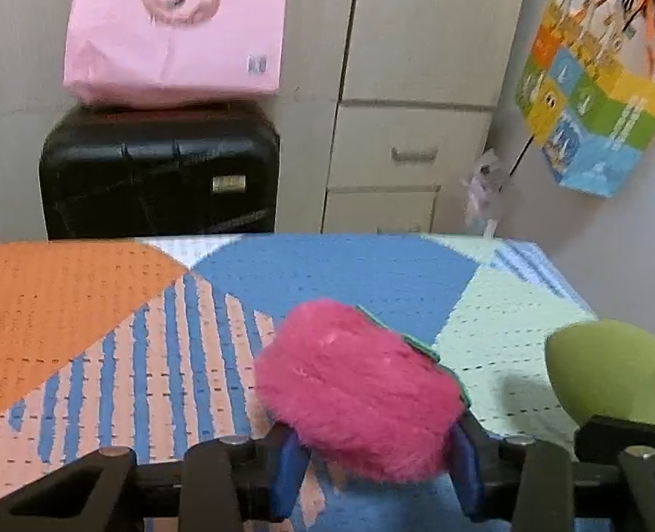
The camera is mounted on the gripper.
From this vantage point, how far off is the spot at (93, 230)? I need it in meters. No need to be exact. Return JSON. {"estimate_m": 0.75}
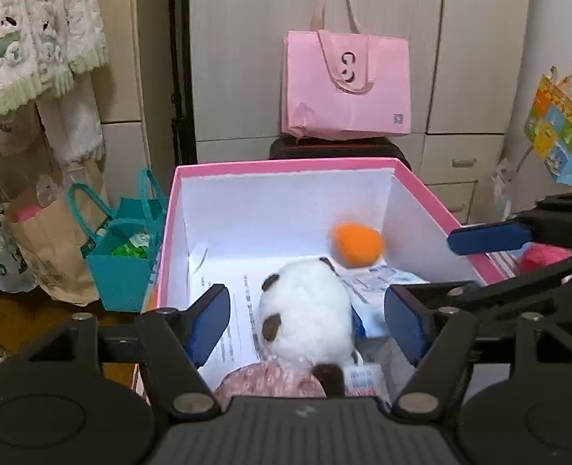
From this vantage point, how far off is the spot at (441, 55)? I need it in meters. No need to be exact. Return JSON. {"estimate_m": 0.98}
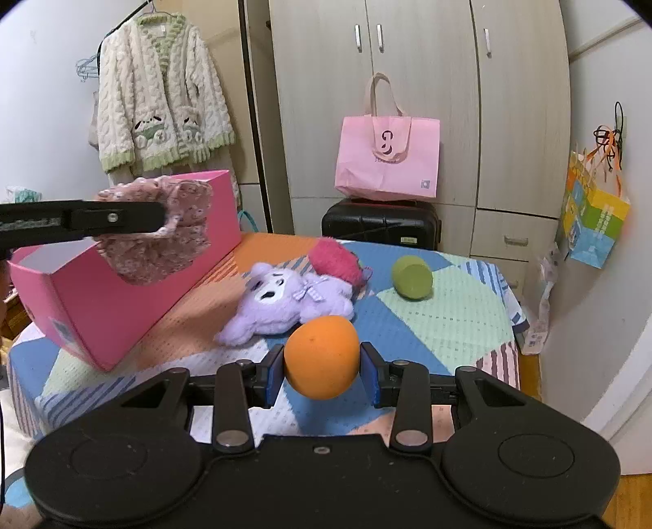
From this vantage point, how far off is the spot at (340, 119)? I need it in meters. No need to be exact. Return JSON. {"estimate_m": 0.94}
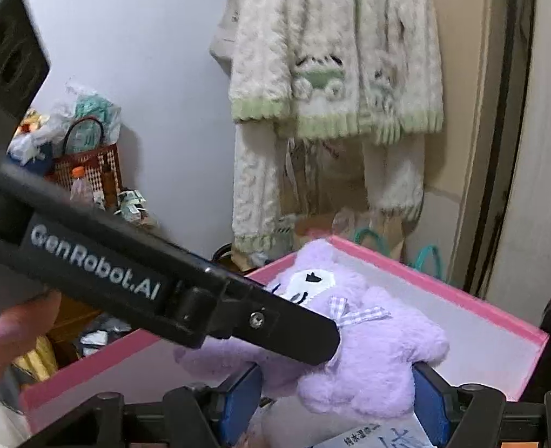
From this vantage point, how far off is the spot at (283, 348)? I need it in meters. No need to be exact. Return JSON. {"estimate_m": 0.13}
